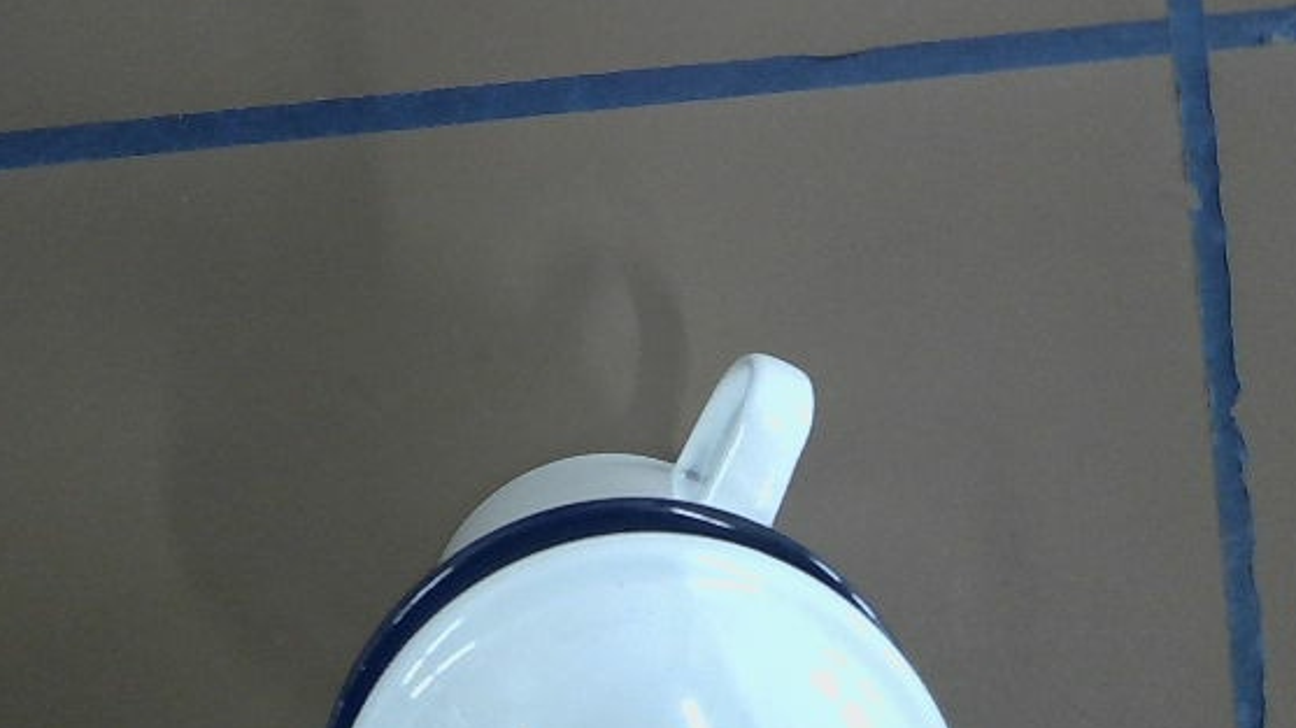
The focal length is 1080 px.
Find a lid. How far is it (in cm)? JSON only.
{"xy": [636, 661], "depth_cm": 15.9}
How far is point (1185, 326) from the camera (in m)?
0.29
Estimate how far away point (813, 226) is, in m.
0.29
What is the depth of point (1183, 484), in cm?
28.7
